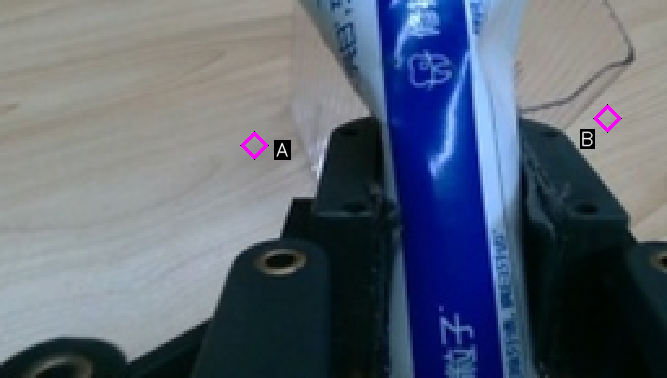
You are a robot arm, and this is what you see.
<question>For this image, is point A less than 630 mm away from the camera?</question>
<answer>yes</answer>
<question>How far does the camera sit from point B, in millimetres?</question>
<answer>339 mm</answer>
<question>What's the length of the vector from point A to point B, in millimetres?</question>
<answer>204 mm</answer>
